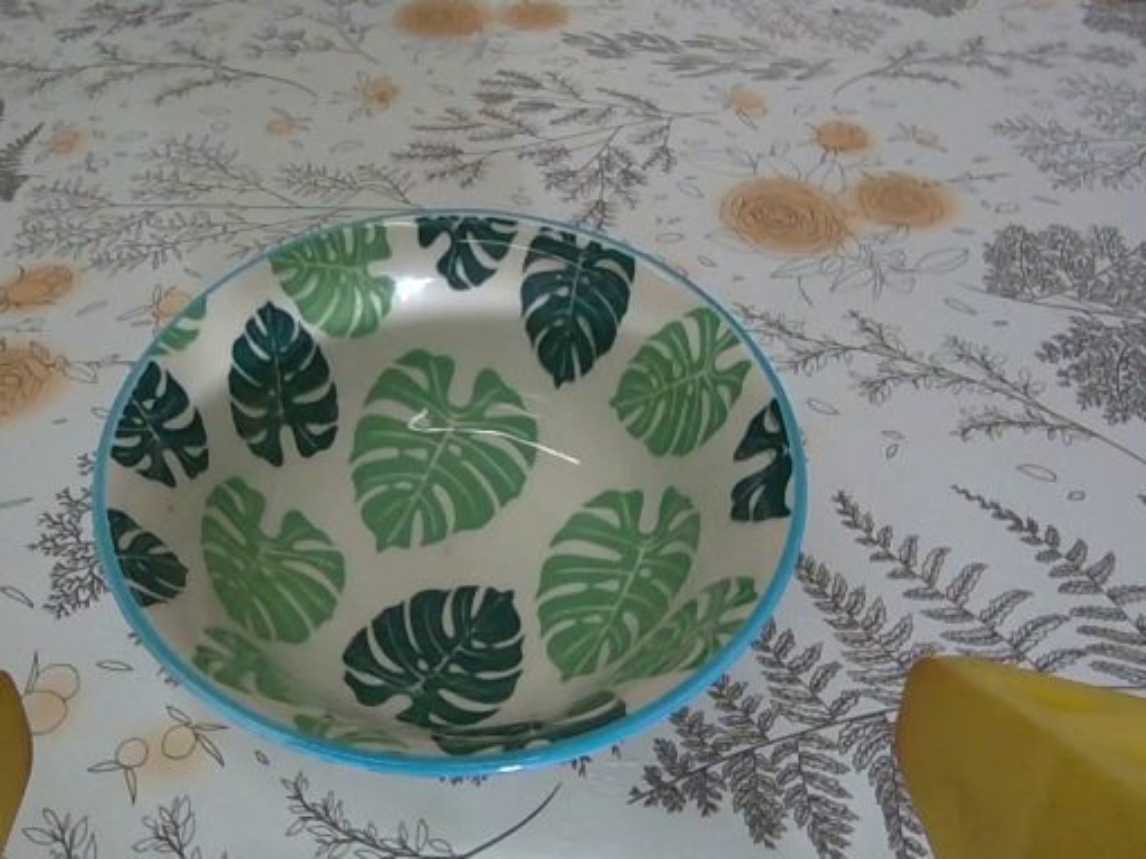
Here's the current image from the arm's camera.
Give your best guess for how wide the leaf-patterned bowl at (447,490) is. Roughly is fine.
The leaf-patterned bowl at (447,490): about 5 in.
